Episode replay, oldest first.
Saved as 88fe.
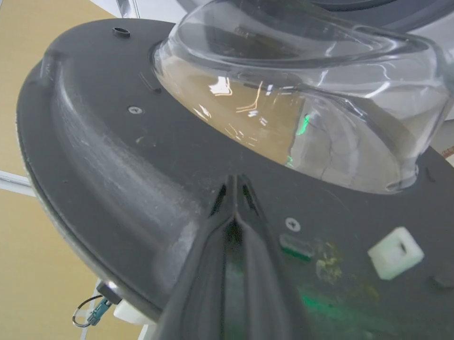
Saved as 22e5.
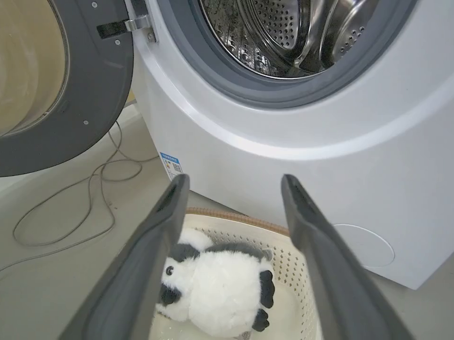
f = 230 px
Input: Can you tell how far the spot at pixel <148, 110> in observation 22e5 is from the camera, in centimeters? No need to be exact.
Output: 52 centimeters
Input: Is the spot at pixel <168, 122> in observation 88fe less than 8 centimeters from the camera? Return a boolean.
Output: false
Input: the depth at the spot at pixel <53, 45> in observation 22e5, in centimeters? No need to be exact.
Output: 32 centimeters
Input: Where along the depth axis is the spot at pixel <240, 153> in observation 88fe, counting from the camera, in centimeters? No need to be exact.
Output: 16 centimeters
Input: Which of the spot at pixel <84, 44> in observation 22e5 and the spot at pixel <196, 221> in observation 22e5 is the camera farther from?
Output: the spot at pixel <196, 221> in observation 22e5
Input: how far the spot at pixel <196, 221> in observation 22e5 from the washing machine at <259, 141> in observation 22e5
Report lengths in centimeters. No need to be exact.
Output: 19 centimeters
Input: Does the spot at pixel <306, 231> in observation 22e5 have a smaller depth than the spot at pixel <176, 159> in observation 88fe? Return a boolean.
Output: true
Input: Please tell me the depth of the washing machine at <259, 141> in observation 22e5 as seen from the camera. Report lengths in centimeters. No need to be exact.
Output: 40 centimeters
